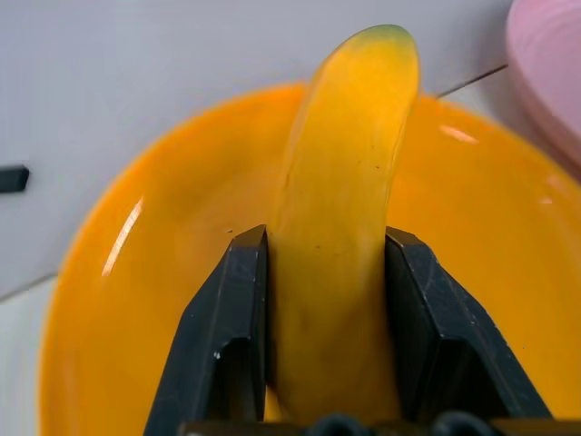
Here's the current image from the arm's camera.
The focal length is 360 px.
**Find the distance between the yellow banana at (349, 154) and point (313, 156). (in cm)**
0.8 centimeters

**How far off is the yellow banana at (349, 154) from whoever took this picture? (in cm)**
8.2 centimeters

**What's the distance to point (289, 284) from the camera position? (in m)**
0.078 meters

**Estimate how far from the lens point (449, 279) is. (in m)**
0.070 meters

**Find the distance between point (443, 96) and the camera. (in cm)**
19.5 centimeters

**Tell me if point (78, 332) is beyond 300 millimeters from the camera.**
no

